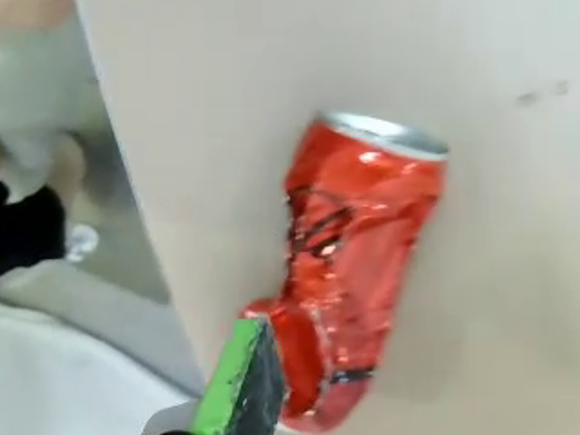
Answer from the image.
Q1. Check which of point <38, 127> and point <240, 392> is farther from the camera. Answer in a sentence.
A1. The farther one is point <38, 127>.

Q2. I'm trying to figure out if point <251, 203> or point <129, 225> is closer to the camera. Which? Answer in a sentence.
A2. That would be point <251, 203>.

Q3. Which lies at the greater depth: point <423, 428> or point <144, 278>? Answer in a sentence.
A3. Point <144, 278> is further.

